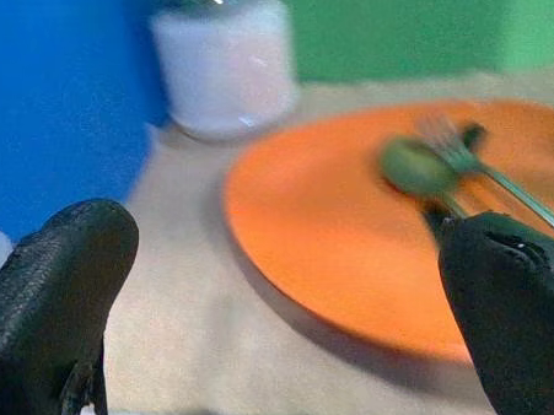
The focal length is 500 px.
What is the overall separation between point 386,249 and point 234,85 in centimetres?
17.3

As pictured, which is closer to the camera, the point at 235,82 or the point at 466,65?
the point at 235,82

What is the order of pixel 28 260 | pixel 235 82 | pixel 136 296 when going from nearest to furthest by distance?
pixel 28 260 < pixel 136 296 < pixel 235 82

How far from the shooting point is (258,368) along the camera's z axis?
23.0 cm

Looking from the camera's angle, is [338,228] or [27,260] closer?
[27,260]

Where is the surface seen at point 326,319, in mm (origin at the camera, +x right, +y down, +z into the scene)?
(22, 51, 231)

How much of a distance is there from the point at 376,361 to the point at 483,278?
152 mm

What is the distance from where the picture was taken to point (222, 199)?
333 millimetres

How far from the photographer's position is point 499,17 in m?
0.412

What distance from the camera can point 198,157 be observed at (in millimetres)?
382

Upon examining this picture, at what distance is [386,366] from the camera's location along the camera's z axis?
22.3 cm

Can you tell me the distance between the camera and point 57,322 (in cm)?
6.7

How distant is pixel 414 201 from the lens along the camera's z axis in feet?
0.995

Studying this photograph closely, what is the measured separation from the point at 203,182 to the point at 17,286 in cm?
29.0

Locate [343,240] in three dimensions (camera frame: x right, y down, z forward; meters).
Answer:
(0.037, 0.018, 0.284)

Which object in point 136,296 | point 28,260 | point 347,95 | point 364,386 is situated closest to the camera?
point 28,260

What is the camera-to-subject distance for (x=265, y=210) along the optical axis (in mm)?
306

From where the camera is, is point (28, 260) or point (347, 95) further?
point (347, 95)

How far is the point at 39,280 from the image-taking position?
67mm

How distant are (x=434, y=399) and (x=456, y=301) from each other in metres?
0.133

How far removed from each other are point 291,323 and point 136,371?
7.8cm

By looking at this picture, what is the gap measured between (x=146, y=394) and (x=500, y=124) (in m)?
0.284

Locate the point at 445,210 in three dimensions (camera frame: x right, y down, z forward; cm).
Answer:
(9.6, 0.2, 29.3)
